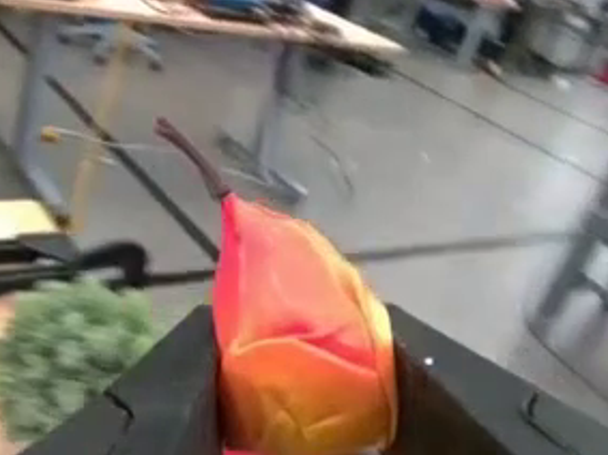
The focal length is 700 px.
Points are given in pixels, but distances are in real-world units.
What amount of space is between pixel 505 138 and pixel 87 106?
3240 millimetres

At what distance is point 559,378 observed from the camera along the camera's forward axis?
2531 millimetres

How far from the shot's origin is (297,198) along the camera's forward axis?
3.234m

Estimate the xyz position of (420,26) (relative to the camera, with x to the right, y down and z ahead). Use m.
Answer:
(1.004, -1.778, 6.231)

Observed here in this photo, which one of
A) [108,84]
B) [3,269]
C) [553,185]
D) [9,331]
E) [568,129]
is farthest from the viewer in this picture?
[568,129]

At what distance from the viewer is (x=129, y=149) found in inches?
124.68

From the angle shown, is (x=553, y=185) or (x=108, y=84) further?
(x=553, y=185)

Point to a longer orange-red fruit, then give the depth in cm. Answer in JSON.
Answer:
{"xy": [299, 335], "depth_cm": 8.6}

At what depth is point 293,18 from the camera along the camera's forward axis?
285.5 cm

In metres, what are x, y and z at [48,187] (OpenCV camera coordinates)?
(-0.980, -0.152, 2.552)

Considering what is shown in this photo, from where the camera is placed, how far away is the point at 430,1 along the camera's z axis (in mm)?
6155

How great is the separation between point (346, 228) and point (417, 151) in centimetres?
149.5

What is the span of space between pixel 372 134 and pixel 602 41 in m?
2.484

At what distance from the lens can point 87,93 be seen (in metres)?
3.577

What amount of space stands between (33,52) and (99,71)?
5.122 feet

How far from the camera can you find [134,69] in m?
4.182

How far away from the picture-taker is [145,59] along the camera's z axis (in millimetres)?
4457

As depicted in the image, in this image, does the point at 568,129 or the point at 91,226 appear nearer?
the point at 91,226
